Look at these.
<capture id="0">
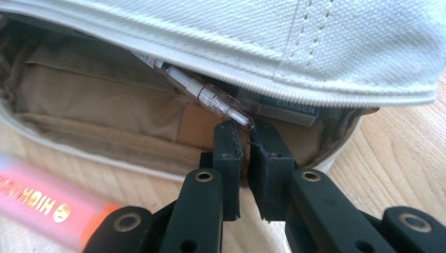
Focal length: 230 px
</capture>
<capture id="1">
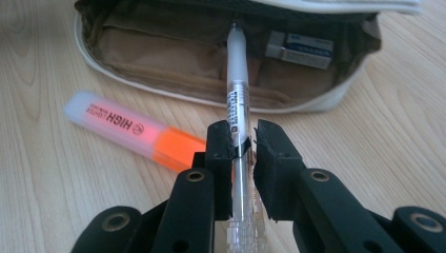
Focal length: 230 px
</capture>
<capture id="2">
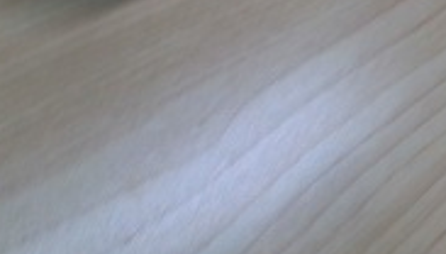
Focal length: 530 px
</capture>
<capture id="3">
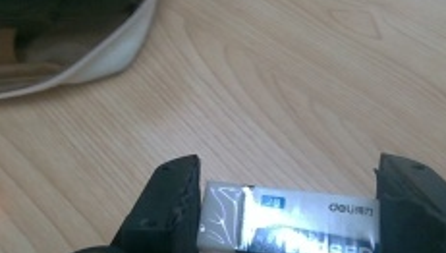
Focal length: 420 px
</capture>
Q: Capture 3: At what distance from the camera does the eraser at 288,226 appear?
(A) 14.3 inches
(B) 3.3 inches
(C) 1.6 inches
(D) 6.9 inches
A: B
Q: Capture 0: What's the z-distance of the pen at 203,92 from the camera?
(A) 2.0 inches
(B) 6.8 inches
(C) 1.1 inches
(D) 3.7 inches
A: D
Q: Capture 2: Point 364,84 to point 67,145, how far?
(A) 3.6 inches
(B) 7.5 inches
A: A
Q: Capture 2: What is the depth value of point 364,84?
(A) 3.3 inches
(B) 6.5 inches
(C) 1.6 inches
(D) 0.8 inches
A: B
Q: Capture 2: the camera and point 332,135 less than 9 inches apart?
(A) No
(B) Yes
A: B
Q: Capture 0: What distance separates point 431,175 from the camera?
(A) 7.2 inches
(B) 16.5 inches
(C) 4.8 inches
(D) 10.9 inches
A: C
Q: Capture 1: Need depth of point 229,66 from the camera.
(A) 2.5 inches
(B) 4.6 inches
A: B
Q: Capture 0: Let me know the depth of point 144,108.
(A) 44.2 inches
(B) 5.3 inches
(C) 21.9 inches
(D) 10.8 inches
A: B
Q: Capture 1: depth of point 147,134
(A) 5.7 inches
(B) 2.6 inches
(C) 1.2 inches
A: A
